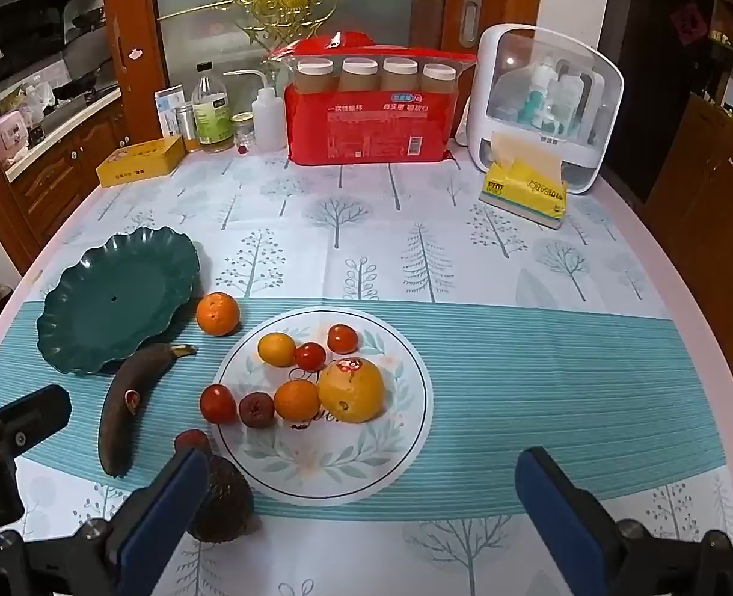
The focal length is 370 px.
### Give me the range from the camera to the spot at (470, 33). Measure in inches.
23 inches.

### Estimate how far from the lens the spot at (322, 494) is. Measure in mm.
256 millimeters.

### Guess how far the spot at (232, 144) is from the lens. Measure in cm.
69 centimeters.

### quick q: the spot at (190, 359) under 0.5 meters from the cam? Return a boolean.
True

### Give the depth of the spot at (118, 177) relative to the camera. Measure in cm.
61 centimeters.

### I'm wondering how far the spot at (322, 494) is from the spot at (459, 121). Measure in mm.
724 millimeters.

